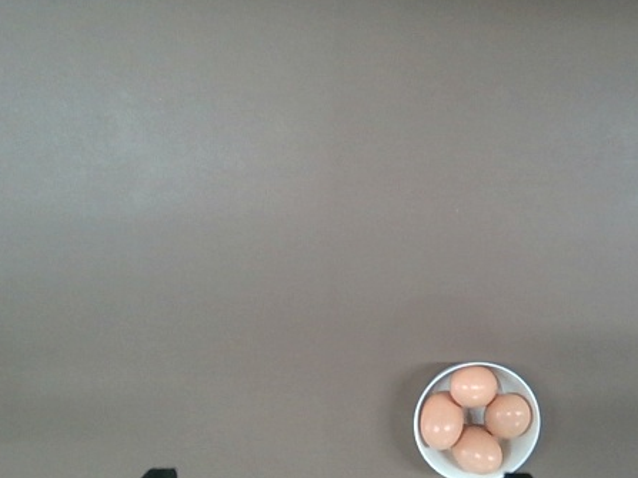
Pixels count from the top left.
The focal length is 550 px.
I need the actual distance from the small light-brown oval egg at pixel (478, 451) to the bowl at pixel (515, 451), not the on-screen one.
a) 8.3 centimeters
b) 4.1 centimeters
b)
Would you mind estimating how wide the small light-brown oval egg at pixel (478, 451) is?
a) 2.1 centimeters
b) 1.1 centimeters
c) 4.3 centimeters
c)
